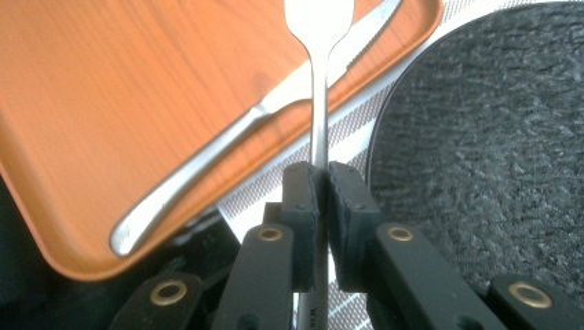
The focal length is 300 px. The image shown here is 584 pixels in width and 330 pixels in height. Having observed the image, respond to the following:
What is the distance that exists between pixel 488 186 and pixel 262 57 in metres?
0.145

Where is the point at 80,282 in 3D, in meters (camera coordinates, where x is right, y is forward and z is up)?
(-0.115, 0.162, -0.064)

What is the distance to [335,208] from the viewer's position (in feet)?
0.279

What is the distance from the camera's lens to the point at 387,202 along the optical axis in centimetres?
14.1

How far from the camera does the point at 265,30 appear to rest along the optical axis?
190mm

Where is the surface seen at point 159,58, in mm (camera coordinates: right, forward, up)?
(-85, 191, 68)

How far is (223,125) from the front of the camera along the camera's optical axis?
177mm

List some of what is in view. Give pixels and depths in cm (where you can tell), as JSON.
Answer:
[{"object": "brown wooden tray", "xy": [103, 103], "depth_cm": 18.7}, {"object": "silver fork", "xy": [317, 76]}, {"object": "knife", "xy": [204, 158], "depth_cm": 16.9}]

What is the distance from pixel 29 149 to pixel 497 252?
0.268 meters

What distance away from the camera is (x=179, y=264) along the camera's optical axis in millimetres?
161

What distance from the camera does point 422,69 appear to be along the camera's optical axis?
6.05 inches

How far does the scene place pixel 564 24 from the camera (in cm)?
15.7

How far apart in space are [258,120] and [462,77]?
111 millimetres

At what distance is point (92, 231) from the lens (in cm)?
17.0

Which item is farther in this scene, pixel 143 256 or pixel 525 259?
pixel 143 256

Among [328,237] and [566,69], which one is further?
[566,69]

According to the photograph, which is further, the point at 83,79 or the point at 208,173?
the point at 83,79

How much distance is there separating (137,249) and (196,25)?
0.143 meters
